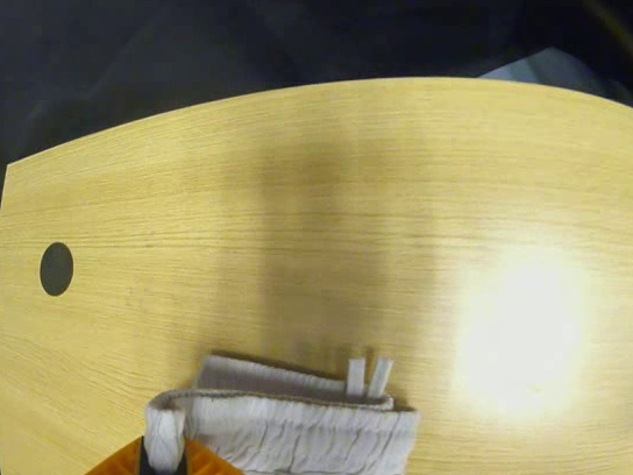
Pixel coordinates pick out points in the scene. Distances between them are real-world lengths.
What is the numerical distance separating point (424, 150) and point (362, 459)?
182 millimetres

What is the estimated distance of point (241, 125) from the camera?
23.6cm

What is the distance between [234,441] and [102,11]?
22.64 inches

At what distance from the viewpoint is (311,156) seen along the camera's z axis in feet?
0.718

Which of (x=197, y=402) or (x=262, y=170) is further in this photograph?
(x=262, y=170)

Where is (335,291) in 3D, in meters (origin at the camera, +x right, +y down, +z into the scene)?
(0.011, 0.032, 0.200)

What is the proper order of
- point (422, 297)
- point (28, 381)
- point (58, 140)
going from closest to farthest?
point (422, 297) < point (28, 381) < point (58, 140)

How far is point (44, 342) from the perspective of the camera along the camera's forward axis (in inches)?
9.68

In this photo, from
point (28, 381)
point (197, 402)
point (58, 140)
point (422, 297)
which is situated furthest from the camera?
point (58, 140)

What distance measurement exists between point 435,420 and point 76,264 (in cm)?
28.9

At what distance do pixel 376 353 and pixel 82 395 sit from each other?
23.0cm

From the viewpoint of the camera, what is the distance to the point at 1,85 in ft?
0.810

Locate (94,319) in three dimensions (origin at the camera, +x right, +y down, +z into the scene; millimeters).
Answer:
(-165, 70, 236)

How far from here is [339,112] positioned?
0.720 ft

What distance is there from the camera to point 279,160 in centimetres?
22.4

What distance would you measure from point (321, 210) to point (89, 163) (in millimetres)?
210

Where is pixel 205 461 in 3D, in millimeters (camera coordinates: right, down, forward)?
(-32, 90, 106)

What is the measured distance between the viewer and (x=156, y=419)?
114mm

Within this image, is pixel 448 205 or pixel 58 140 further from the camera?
pixel 58 140

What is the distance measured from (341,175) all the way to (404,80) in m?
0.085

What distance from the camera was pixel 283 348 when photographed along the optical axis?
199 mm

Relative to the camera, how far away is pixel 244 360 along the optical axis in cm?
20.3

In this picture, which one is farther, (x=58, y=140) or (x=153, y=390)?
(x=58, y=140)
